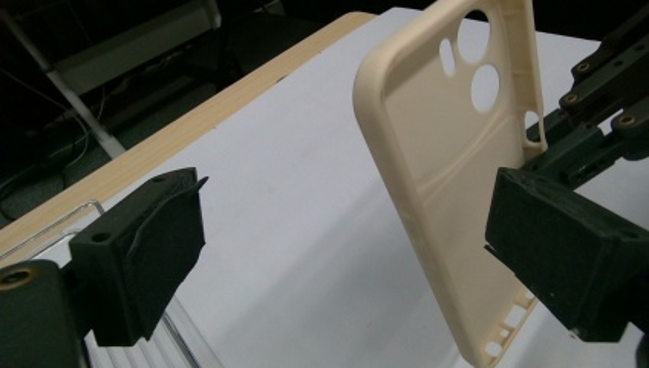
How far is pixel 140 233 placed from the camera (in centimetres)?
6.7

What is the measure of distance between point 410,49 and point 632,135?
105 mm

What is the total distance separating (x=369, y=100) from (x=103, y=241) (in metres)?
0.069

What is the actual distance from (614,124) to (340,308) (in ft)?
0.637

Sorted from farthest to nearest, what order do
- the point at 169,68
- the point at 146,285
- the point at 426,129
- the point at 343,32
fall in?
the point at 169,68
the point at 343,32
the point at 426,129
the point at 146,285

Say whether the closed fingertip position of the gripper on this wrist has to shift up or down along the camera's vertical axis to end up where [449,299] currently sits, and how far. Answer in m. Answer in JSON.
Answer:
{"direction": "down", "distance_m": 0.040}

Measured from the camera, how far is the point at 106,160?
1.439 metres

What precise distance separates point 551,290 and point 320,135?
0.324 metres

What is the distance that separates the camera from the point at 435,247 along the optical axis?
12.1 cm

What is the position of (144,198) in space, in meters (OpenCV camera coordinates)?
(-0.041, 0.003, 0.076)

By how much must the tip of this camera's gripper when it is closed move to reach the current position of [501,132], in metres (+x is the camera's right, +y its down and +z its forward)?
(0.066, -0.029, 0.027)

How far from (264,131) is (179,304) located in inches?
8.42

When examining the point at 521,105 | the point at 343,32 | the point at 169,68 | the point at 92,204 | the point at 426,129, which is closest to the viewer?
the point at 426,129

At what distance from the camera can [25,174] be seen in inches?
56.75

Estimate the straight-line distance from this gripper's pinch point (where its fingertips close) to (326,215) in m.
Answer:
0.194

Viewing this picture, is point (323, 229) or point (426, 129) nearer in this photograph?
point (426, 129)

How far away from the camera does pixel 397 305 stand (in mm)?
243

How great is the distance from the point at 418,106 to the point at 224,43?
0.885 m

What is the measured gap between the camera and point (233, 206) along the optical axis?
0.330 m

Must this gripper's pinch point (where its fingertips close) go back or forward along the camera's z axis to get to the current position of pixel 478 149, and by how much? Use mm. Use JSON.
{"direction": "forward", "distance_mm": 20}

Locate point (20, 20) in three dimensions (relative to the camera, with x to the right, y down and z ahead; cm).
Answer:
(-108.4, -58.4, 118.3)

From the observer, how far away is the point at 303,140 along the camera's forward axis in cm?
37.9

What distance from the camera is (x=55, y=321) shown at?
5.0 cm

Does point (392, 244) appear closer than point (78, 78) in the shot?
Yes

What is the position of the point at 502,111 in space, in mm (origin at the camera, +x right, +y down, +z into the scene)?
(75, -31, 138)

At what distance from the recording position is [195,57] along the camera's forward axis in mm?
1062

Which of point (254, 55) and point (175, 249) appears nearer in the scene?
point (175, 249)
